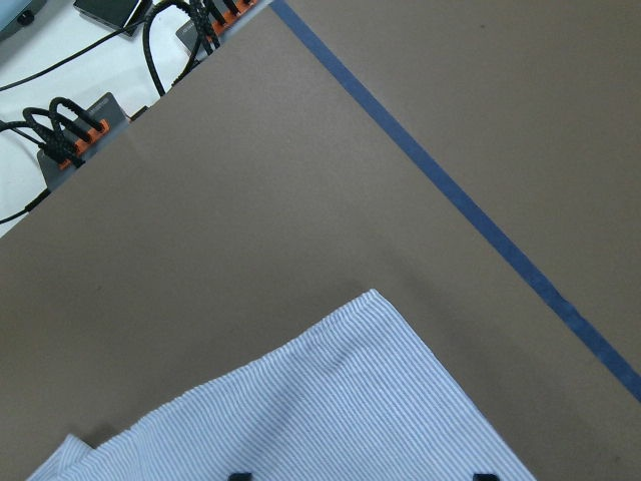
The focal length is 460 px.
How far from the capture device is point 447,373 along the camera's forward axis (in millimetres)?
252

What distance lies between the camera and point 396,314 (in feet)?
0.858

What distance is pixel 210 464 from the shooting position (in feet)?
0.852

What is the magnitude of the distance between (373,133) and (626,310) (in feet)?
0.581

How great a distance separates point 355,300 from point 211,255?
0.327 feet

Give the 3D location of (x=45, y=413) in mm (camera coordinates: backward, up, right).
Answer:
(-296, -112, -177)

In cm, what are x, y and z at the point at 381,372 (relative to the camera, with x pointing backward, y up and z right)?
(-25.1, -7.2, 3.2)

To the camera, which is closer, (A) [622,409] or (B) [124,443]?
(A) [622,409]

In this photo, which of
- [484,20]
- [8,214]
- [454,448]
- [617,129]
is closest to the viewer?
[454,448]

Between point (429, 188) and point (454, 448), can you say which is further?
point (429, 188)

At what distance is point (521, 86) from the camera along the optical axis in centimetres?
28.6

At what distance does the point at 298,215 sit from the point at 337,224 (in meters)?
0.025

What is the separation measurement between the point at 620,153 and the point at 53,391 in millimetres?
379

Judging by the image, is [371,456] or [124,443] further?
[124,443]

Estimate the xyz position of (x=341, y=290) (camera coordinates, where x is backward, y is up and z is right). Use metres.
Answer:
(-0.282, -0.031, 0.012)

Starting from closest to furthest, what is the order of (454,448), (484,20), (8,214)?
(454,448) → (484,20) → (8,214)

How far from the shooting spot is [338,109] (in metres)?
0.304

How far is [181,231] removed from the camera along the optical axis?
306 mm

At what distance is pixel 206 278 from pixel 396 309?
12.1cm

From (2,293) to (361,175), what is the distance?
25.9cm

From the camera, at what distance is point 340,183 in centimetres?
29.4

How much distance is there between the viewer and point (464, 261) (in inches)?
10.76

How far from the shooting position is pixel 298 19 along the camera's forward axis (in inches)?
12.56
